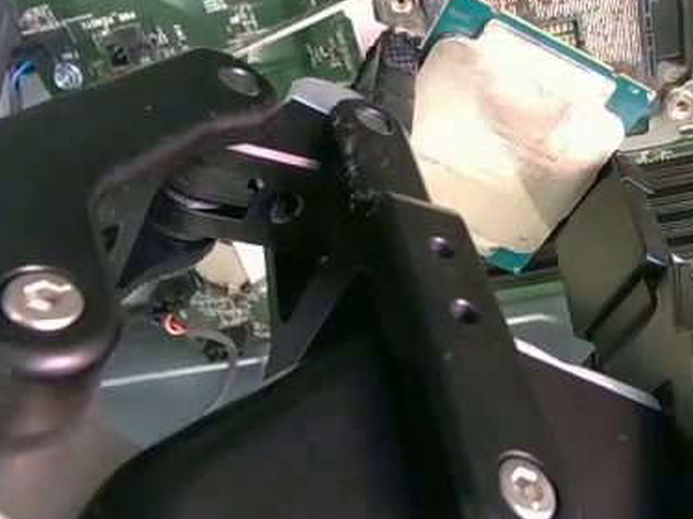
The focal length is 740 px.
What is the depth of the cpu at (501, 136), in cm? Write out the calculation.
Real span: about 4.0 cm
Endpoints: (417, 88), (587, 185)
Span in the image = sqrt((587 - 417)^2 + (185 - 88)^2) = 196 px
Depth = focal length * real span / span in the image = 740 * 4.0 / 196 = 15.1 cm
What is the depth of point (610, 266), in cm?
13.1
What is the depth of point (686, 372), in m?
0.094
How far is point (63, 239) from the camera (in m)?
0.066
